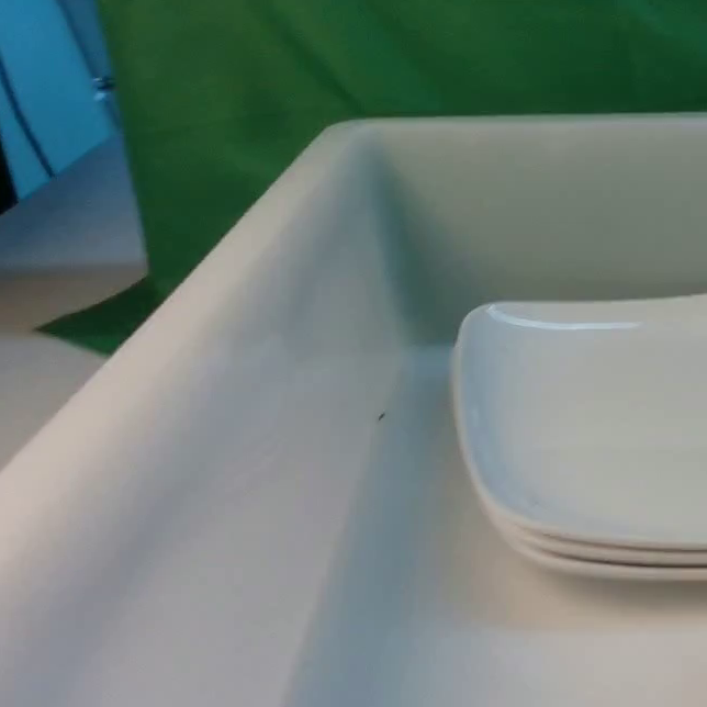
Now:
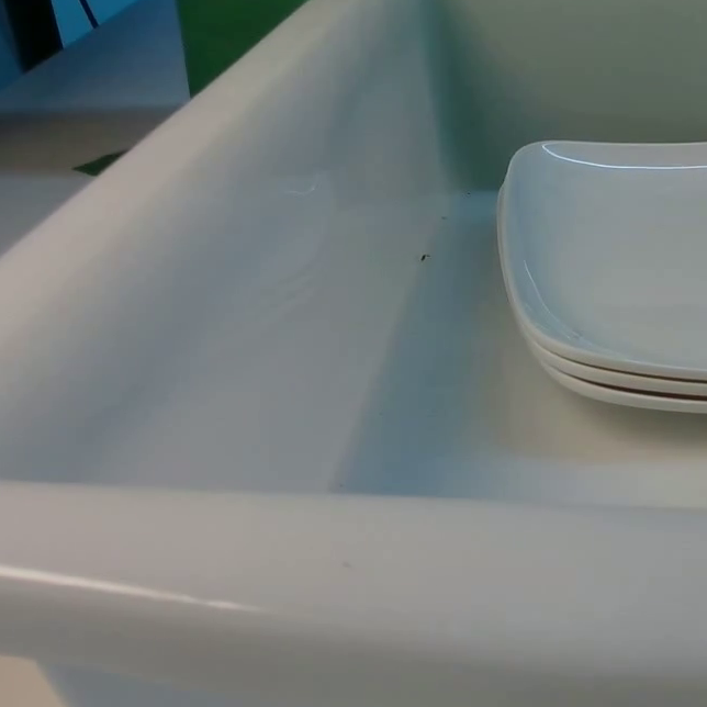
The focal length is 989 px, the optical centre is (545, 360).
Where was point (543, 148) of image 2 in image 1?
[494, 311]
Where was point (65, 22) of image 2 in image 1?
[19, 172]
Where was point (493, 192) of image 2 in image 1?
[446, 349]
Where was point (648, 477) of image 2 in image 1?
[605, 649]
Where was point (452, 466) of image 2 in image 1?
[412, 643]
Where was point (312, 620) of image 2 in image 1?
out of view
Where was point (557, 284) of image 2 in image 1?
[511, 450]
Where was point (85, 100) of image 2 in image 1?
[42, 257]
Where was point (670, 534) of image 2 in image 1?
out of view
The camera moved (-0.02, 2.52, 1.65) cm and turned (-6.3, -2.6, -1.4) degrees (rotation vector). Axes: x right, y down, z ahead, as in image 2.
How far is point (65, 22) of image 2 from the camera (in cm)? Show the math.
Same point in image 1: (19, 172)
Lens distortion: small
With the camera's turn undone = (19, 172) rotated by (6.3, 2.6, 1.4) degrees = (68, 50)
Parallax in y = 50 - 22 = 28 px
Pixels from centre = 50 - 360 = -310 px
Depth = (focal length · move down - pixels from centre · move ahead) / parallax = (989 · 2.52 - (-310) · 1.65) / 28 = (2492.28 - (-511.5)) / 28 = 3003.78 / 28 = 107.3 cm
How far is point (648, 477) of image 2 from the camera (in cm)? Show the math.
Same point in image 1: (605, 649)
Lens distortion: small
With the camera's turn undone = (605, 649) rotated by (6.3, 2.6, 1.4) degrees = (643, 537)
Parallax in y = 537 - 477 = 60 px
Pixels from centre = 537 - 360 = 177 px
Depth = (focal length · move down - pixels from centre · move ahead) / parallax = (989 · 2.52 - 177 · 1.65) / 60 = (2492.28 - 292.05) / 60 = 2200.23 / 60 = 36.7 cm
